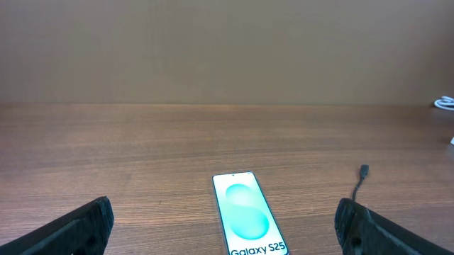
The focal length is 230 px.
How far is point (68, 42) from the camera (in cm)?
50.2
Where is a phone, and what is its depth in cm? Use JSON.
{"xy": [252, 234], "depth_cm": 27.7}
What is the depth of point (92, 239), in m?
0.082
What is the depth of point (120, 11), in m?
0.489
